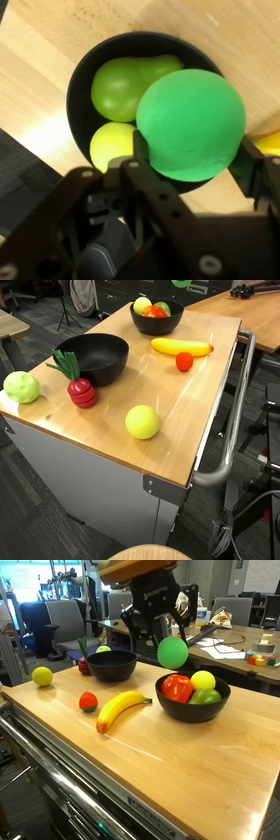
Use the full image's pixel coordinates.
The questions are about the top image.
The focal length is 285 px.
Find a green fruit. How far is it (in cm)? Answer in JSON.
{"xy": [118, 90], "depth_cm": 26.6}
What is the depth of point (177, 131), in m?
0.144
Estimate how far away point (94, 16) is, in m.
0.304
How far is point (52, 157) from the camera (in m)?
0.422
